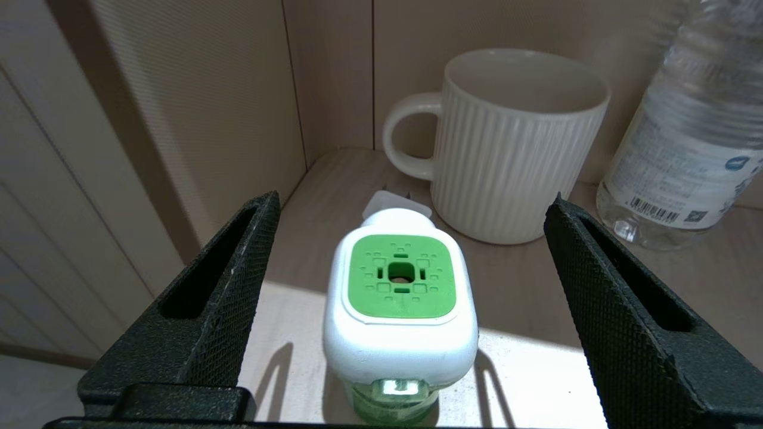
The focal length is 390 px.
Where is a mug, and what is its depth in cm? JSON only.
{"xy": [506, 149], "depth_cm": 20.5}
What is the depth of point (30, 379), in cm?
103.8
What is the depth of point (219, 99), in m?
0.19
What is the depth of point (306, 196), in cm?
29.1
